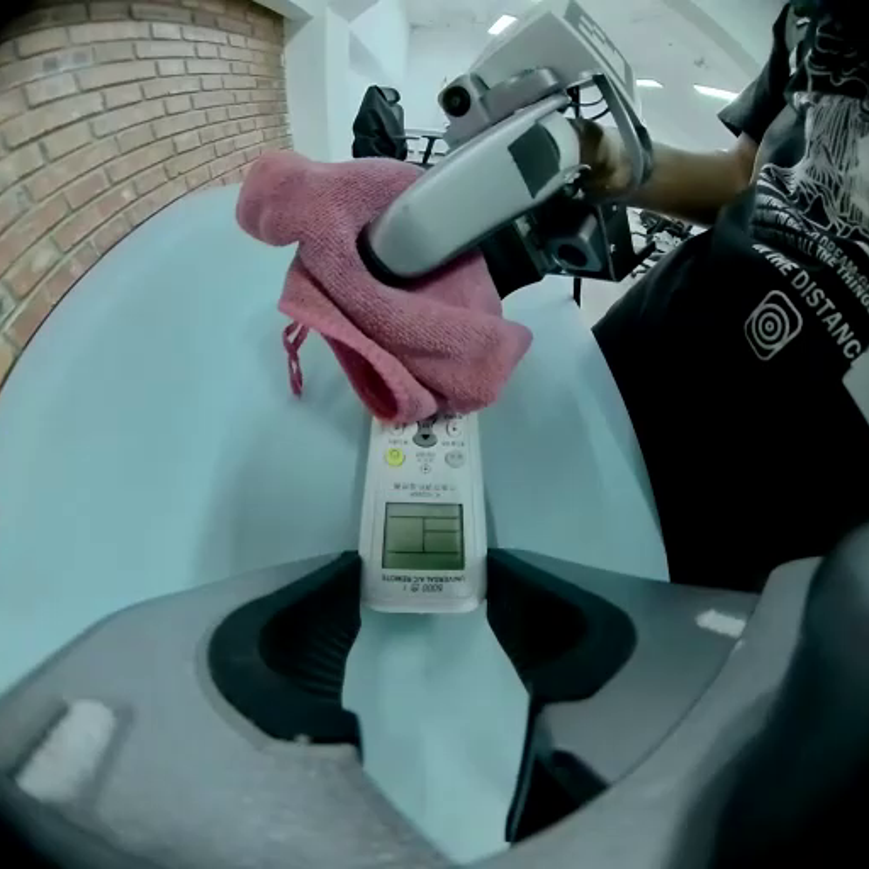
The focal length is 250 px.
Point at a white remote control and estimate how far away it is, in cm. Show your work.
Position in the image: (425, 527)
Edges: (362, 513), (484, 513)
Size in pixels = 484 - 362 = 122 px
Real size ≈ 4.7 cm
Distance from the camera = focal length · real size / size in pixels = 250 · 4.7 / 122 = 9.6 cm
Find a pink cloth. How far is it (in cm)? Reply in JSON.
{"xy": [428, 348], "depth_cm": 8.4}
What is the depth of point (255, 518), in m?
0.103
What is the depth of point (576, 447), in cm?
13.9
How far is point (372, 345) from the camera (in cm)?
8.1
